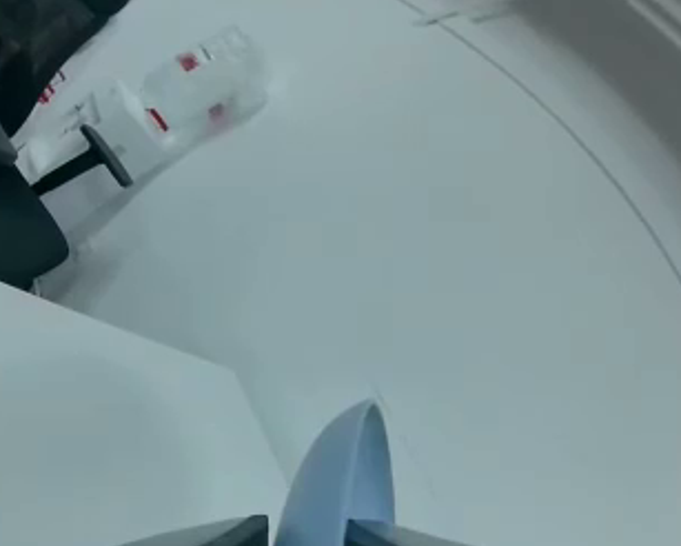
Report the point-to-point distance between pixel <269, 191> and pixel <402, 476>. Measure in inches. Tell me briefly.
Somewhere around 36.6 inches.
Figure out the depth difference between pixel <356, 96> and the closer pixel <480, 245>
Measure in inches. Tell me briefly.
10.7 inches more distance.
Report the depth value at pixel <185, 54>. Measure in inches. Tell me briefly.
Somewhere near 42.0 inches.
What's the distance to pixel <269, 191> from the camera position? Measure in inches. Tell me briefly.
It's roughly 43.0 inches from the lens.
